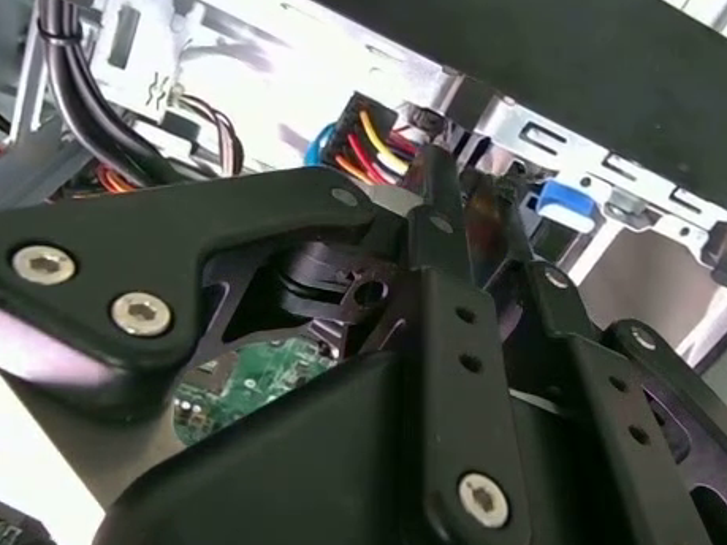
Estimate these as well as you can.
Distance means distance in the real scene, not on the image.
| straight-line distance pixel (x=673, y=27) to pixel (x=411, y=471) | 5 inches |
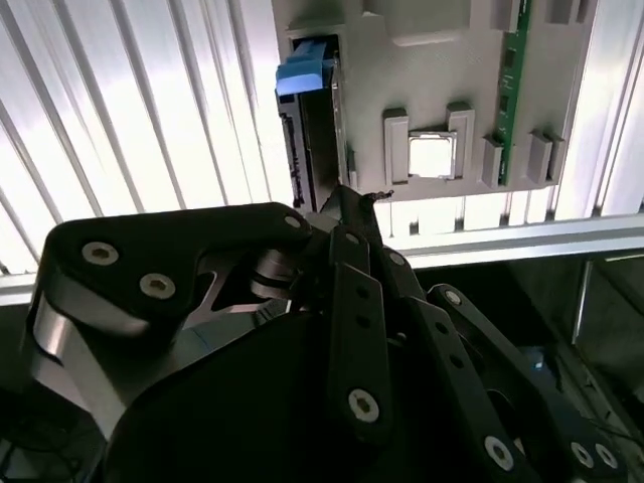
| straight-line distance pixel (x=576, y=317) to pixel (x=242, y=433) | 57 inches |
